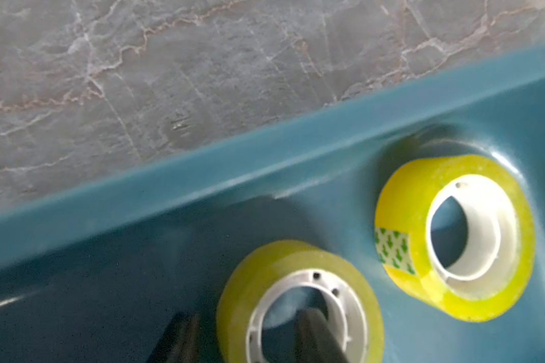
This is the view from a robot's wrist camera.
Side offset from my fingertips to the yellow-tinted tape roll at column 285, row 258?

right 1.3 centimetres

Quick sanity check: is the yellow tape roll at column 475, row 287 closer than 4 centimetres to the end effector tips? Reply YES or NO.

NO

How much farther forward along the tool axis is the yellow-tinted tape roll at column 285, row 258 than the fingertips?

0.9 centimetres

